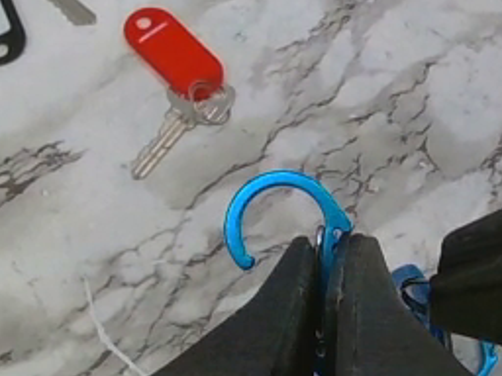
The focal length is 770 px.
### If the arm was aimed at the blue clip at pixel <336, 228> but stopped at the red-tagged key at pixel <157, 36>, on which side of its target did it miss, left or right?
Left.

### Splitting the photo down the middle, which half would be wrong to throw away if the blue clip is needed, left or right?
Right.

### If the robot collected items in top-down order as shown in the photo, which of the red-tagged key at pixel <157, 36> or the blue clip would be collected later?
The blue clip.

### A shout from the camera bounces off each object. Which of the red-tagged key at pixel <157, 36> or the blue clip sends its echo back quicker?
The blue clip.

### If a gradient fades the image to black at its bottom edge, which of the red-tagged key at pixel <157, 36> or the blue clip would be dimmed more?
The blue clip.

